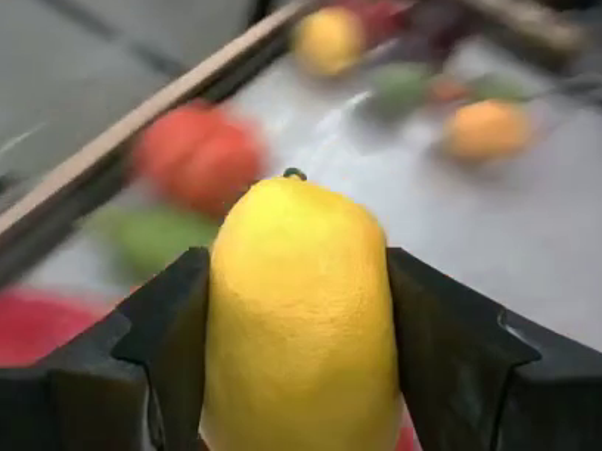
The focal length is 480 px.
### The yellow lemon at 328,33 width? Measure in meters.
That'd be about 0.066 m.

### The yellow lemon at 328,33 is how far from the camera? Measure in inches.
Depth: 17.0 in.

